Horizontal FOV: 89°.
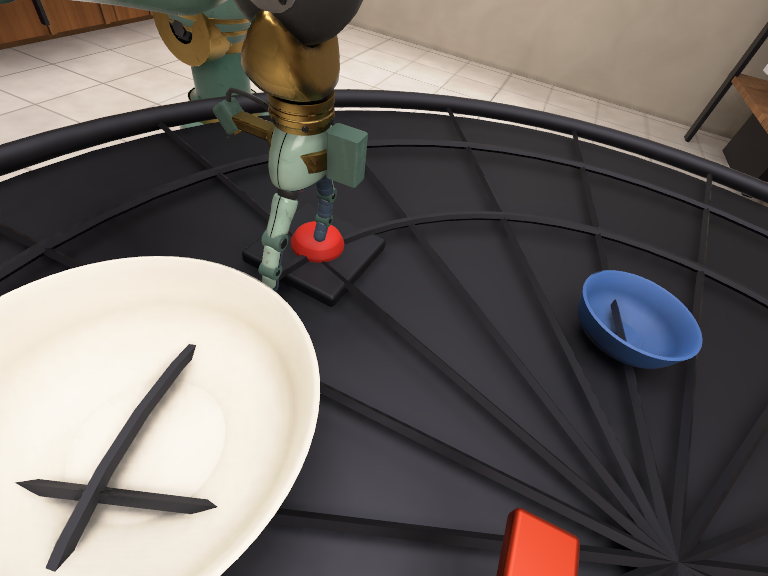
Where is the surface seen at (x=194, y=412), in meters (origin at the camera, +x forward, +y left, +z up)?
(0.256, 0.123, -0.081)

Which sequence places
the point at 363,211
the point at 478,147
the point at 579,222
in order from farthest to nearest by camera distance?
1. the point at 478,147
2. the point at 579,222
3. the point at 363,211

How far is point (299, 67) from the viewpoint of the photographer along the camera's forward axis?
183 millimetres

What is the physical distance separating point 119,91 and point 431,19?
2.721 metres

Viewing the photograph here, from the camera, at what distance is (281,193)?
0.245 m

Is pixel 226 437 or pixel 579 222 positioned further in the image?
pixel 579 222

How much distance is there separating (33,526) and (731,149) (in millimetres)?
4043

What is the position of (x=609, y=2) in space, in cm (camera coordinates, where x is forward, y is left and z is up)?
(304.4, -174.7, 221.2)

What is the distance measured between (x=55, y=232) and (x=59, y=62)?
2.972m

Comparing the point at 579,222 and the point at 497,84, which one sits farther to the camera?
the point at 497,84

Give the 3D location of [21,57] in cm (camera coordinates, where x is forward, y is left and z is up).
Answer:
(237.5, 219.2, 139.4)

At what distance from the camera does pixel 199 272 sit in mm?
263

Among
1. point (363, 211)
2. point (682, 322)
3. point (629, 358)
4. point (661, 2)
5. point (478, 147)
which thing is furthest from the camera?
point (661, 2)

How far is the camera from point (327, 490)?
0.794 ft

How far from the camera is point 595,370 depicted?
337mm

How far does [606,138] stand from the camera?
658 millimetres

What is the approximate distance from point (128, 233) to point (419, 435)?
0.319 meters

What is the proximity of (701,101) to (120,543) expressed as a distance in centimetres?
435.9

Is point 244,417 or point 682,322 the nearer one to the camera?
point 244,417

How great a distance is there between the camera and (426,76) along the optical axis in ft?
10.531

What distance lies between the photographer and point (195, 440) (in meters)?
0.244

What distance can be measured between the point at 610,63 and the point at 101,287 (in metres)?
4.114

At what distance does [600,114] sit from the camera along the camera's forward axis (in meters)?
3.204
